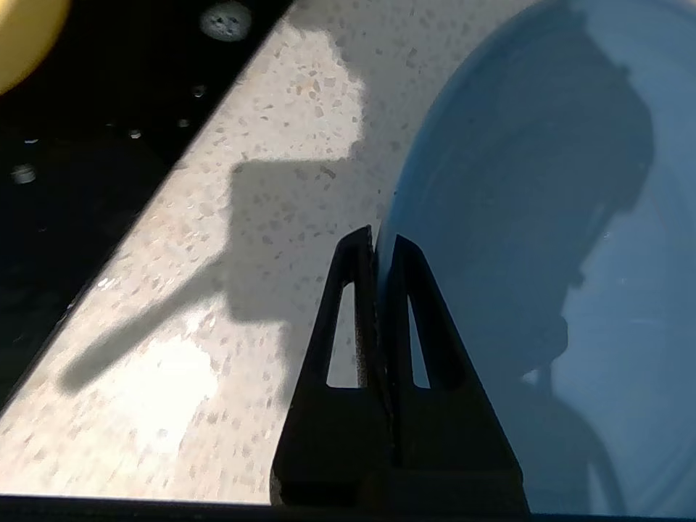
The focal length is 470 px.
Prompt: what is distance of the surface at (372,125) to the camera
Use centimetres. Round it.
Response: 18 centimetres

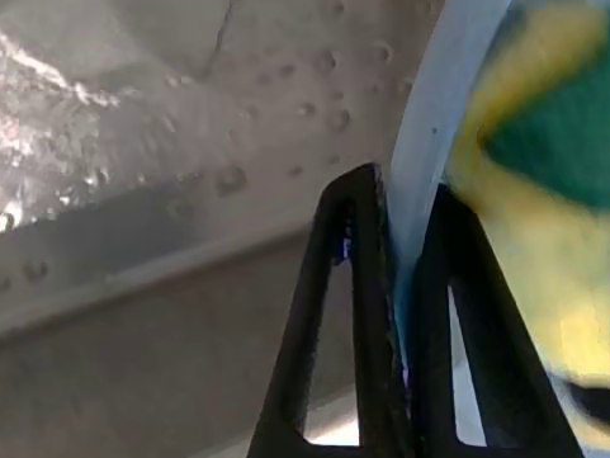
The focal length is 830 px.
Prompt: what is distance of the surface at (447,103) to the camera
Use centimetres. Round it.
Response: 11 centimetres

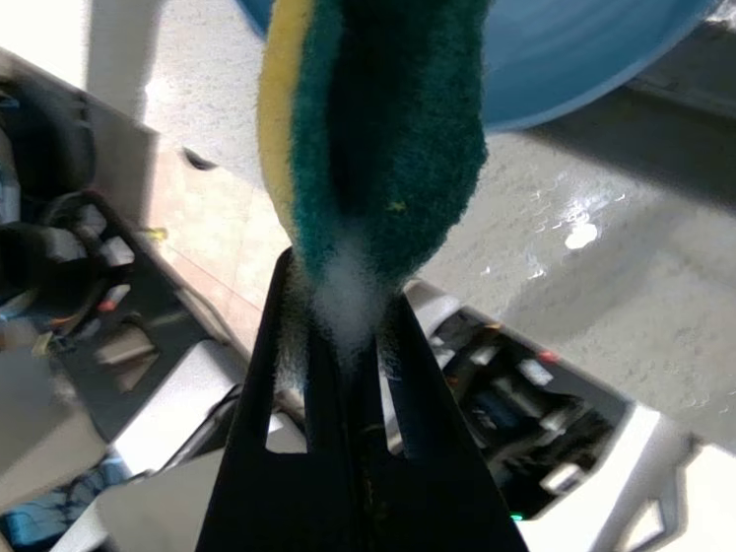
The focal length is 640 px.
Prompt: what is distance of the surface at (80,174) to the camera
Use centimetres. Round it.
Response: 196 centimetres

